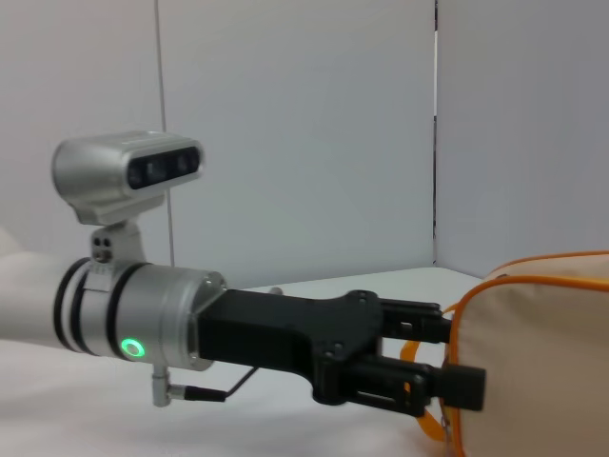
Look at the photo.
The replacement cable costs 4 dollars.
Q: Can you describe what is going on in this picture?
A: A silver and black robot arm with a camera mounted on top reaches across a white surface. Its black gripper is at the edge of a beige item with orange trim on the right. Plain pale panels stand in the background.
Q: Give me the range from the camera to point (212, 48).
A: 784 millimeters
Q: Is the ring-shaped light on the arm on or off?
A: On, glowing green
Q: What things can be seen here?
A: There is a robot arm with a gripper and a camera, a beige bag with orange trim, a white table and pale wall panels.
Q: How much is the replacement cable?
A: The replacement cable costs 4 dollars.
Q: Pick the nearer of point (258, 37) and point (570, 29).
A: point (570, 29)
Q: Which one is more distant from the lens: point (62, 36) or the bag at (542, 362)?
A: point (62, 36)
